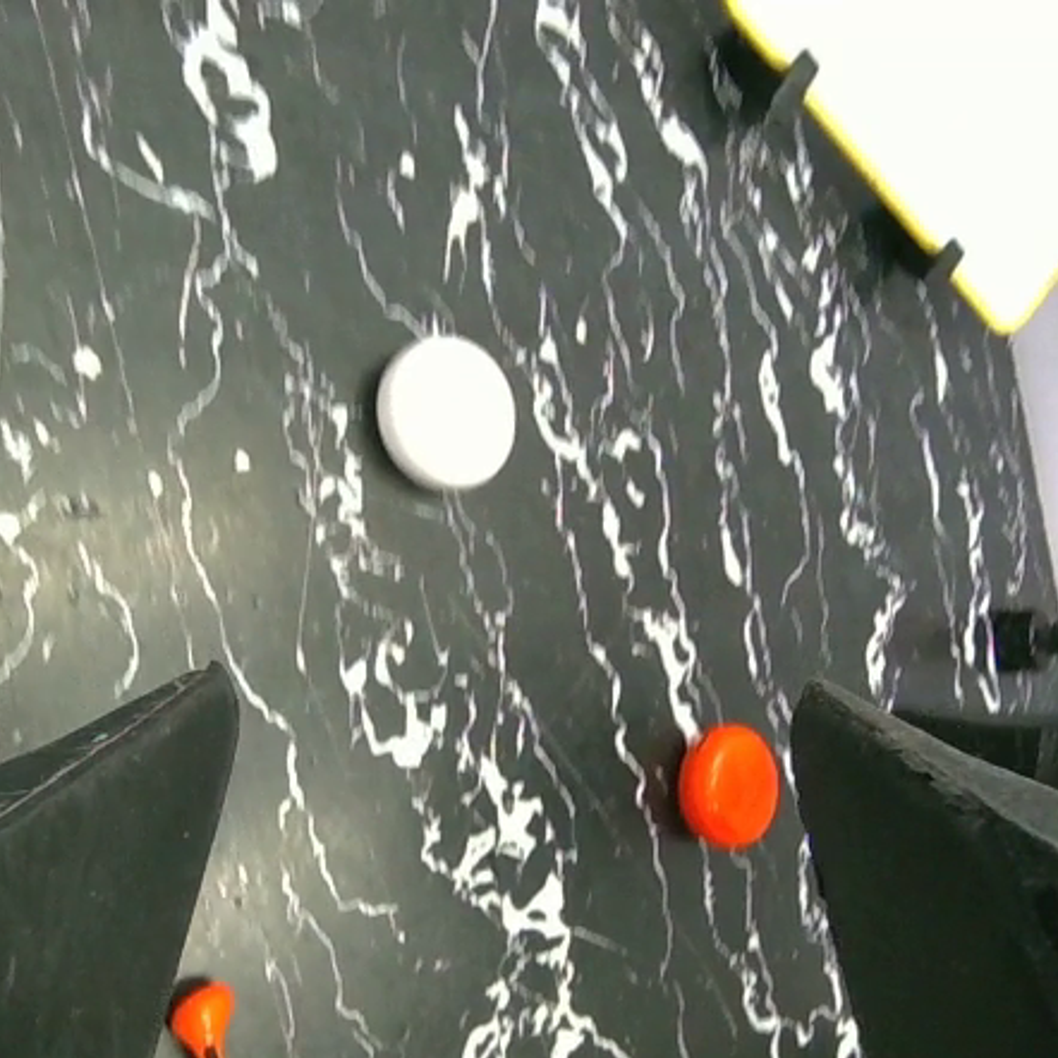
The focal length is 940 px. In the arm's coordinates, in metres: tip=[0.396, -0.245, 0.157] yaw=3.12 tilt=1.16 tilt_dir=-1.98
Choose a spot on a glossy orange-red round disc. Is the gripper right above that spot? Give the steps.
Glossy orange-red round disc: at (731, 776)
Spot straight below the gripper: (172, 704)
Offset right in the image ≈ 0.217 m
Offset up in the image ≈ -0.026 m
Image right, in the arm's axes = (cos(yaw), sin(yaw)) = (cos(3.12), sin(3.12)) = (-1.000, 0.022)
Image up, in the arm's axes = (-sin(yaw), cos(yaw)) = (-0.022, -1.000)
Move = offset right × image right + offset up × image up = 0.217 × (-1.000, 0.022) + (-0.026) × (-0.022, -1.000) = (-0.216, 0.031) m
New position = tip + move = (0.396, -0.245) + (-0.216, 0.031) = (0.180, -0.214) m
Distance to move = √((-0.216)² + 0.031²) = 0.218 m
Lined up (within 0.02 m)? 0.218 ≥ 0.02, so no
